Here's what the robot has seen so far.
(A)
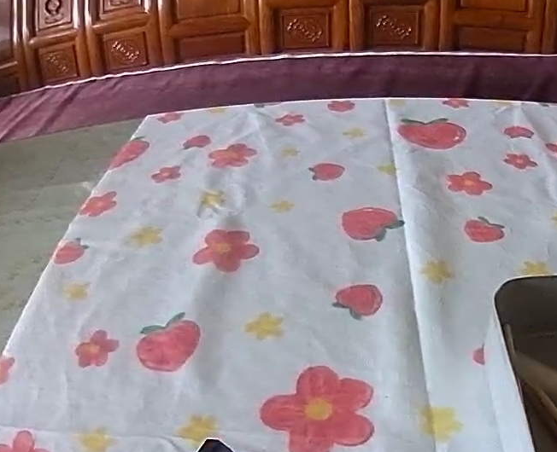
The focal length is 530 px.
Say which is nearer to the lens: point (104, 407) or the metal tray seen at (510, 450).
metal tray seen at (510, 450)

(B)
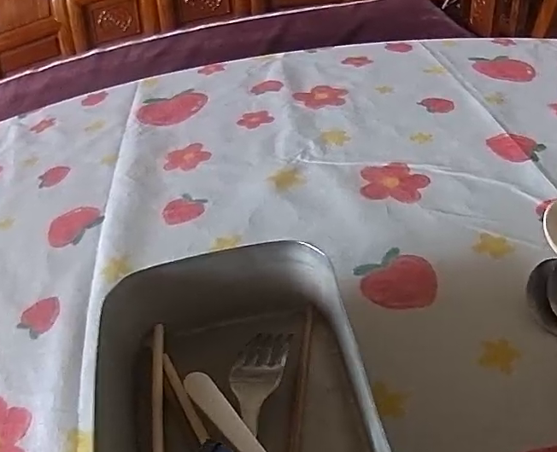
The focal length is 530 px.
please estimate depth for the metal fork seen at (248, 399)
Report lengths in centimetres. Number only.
24.4

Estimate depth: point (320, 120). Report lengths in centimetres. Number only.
49.4

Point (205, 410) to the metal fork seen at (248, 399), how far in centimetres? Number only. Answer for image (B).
2.2

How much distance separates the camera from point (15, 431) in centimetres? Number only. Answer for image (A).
32.2

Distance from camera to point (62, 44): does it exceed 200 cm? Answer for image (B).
no

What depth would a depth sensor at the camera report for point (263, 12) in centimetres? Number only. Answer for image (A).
125.0

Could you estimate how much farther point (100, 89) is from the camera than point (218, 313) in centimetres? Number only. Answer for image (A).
85.3

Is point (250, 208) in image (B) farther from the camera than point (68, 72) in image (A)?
no

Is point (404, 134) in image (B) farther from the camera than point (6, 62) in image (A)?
no

